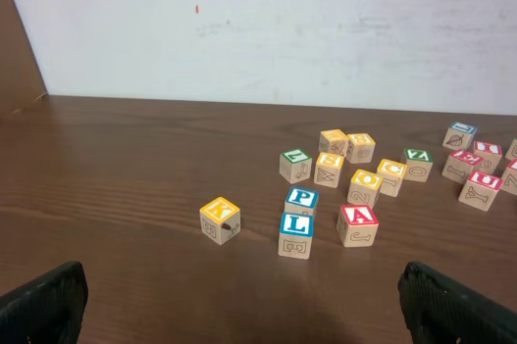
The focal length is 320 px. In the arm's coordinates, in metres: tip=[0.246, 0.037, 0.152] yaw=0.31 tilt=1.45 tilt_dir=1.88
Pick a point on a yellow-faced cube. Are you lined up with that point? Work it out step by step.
Yellow-faced cube: at (363, 192)
Going straight down, the gripper lands: below the picture
Error right in the picture ≈ 0.135 m
Error up in the picture ≈ 0.218 m
Picture right, in the arm's axes = (cos(yaw), sin(yaw)) = (cos(0.31), sin(0.31)) = (0.952, 0.305)
Picture up, in the arm's axes = (-sin(yaw), cos(yaw)) = (-0.305, 0.952)
Move = error right × picture right + error up × picture up = 0.135 × (0.952, 0.305) + 0.218 × (-0.305, 0.952) = (0.062, 0.249) m
Goal = tip + move = (0.246, 0.037) + (0.062, 0.249) = (0.308, 0.286) m
Length of the move = √(0.062² + 0.249²) = 0.257 m
Lined up (within 0.02 m)? 0.257 ≥ 0.02, so no
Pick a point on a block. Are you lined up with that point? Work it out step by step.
Block: at (220, 213)
Going straight down, the gripper lands: below the picture
Error right in the picture ≈ -0.020 m
Error up in the picture ≈ 0.177 m
Picture right, in the arm's axes = (cos(yaw), sin(yaw)) = (cos(0.31), sin(0.31)) = (0.952, 0.305)
Picture up, in the arm's axes = (-sin(yaw), cos(yaw)) = (-0.305, 0.952)
Move = error right × picture right + error up × picture up = -0.020 × (0.952, 0.305) + 0.177 × (-0.305, 0.952) = (-0.073, 0.162) m
Goal = tip + move = (0.246, 0.037) + (-0.073, 0.162) = (0.173, 0.199) m
Length of the move = √((-0.073)² + 0.162²) = 0.178 m
Lined up (within 0.02 m)? 0.178 ≥ 0.02, so no
